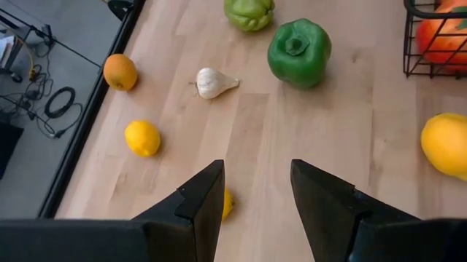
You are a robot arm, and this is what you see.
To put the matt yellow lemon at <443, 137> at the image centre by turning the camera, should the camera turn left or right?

right

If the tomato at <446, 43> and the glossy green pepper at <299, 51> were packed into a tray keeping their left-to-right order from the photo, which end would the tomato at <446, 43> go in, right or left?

right

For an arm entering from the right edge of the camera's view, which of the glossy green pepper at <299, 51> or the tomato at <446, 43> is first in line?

the tomato

